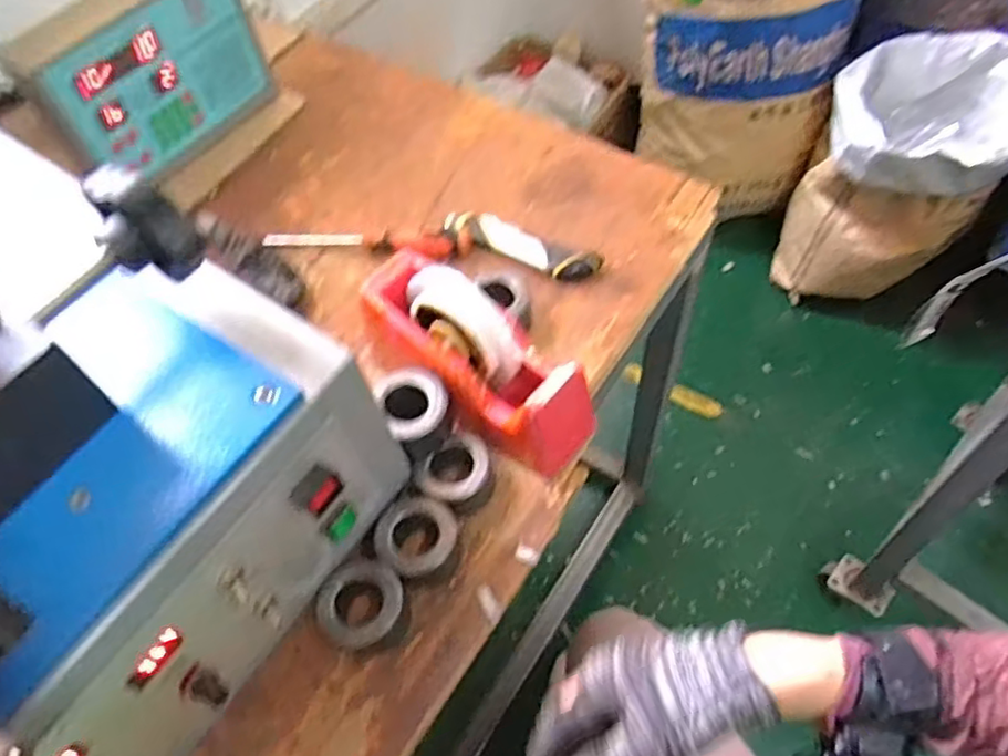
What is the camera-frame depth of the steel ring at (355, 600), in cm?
51.5
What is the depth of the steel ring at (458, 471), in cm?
56.6
